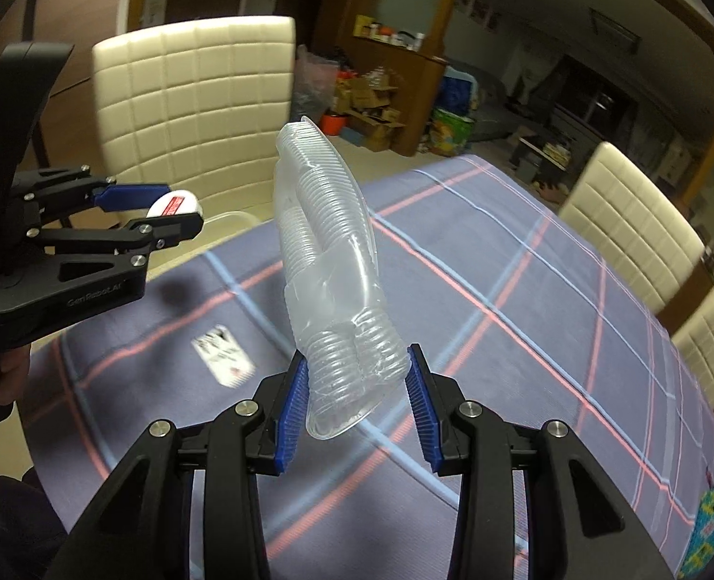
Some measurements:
Which object, the surface at (465, 262) or the surface at (118, 177), has more distance to the camera?
surface at (118, 177)
Work out how far the surface at (432, 127) is from the surface at (465, 262). Answer in centimetres. Just the number.
249.0
Estimate the camera's range to the surface at (222, 323). Answer in centimetres. Just the number.
20.1
how far is the surface at (222, 323) from the surface at (437, 108) in real life
Answer in centimetres. Just the number.
267.3
